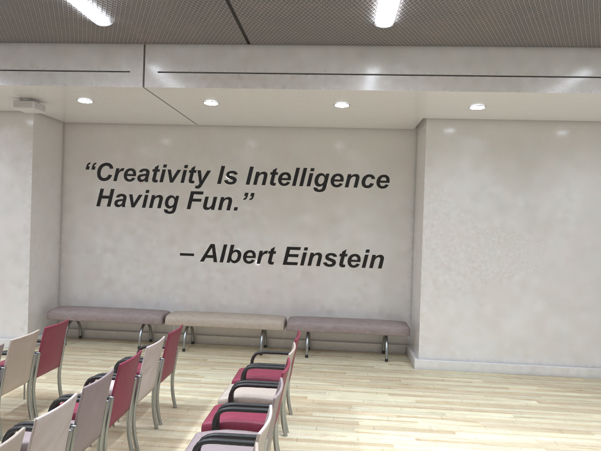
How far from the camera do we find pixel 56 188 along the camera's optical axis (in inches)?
331

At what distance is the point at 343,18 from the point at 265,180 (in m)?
3.63

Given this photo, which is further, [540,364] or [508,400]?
[540,364]

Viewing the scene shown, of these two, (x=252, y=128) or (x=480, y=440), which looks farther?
(x=252, y=128)

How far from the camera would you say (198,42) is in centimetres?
591

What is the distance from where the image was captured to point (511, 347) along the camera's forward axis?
7234 mm

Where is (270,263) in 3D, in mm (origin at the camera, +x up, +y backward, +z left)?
(-598, -8324, 474)

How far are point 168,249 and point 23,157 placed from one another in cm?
252

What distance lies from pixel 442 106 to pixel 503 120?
4.14 ft

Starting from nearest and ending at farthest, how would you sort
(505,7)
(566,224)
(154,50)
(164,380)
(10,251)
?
(505,7) < (154,50) < (164,380) < (566,224) < (10,251)

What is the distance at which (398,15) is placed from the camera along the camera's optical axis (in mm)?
4963

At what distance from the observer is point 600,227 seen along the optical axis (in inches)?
281

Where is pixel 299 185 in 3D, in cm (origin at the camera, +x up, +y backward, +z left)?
(65, -829, 1)

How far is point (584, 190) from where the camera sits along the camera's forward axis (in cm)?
715

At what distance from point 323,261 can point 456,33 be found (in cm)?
405

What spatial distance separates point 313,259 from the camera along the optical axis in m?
8.28

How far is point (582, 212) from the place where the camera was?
23.5 ft

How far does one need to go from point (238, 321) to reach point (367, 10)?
15.6 feet

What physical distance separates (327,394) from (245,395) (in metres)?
1.88

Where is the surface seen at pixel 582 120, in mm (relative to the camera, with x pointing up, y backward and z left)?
(1429, -7067, -3829)

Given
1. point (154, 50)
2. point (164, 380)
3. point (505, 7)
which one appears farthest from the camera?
point (164, 380)

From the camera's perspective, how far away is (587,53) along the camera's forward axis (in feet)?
18.6

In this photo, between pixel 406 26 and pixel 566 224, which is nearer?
pixel 406 26
